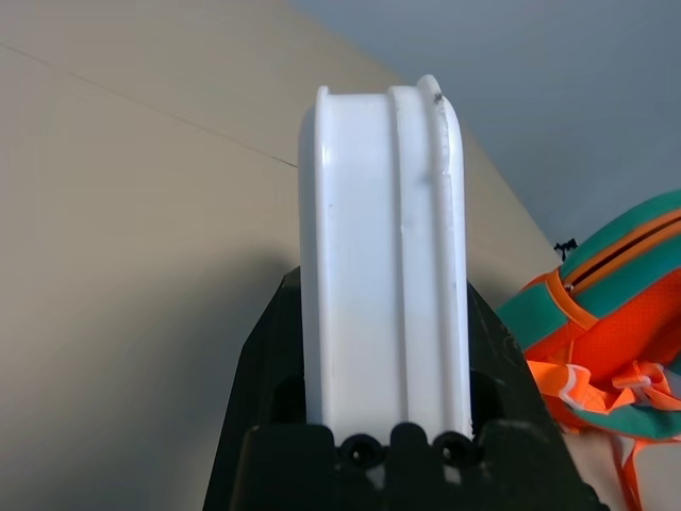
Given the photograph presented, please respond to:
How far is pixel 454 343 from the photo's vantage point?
6.8 centimetres

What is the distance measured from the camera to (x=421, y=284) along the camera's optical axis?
2.67 inches

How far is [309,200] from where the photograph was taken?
0.230 feet

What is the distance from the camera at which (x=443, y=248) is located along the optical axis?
6.8cm

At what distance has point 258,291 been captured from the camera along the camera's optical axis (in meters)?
0.294

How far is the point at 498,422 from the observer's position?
6.4cm

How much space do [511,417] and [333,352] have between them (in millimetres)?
30

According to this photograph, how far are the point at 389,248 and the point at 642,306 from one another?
1.139ft

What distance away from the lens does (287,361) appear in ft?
0.256

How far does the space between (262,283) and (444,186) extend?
24.7cm

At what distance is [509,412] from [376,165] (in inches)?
1.79

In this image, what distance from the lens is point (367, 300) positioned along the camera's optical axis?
6.8 centimetres

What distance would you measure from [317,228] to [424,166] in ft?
0.066

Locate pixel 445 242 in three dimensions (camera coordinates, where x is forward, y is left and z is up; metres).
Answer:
(0.068, -0.017, 0.003)

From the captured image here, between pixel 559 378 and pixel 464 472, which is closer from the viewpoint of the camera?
pixel 464 472

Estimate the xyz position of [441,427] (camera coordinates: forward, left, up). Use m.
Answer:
(0.067, -0.016, -0.027)

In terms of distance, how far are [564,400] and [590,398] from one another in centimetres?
2.9

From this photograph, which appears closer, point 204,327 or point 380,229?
point 380,229

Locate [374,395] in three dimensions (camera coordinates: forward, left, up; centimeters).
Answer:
(6.7, -0.5, -2.2)

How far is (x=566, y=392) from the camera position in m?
0.336

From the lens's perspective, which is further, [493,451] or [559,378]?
[559,378]
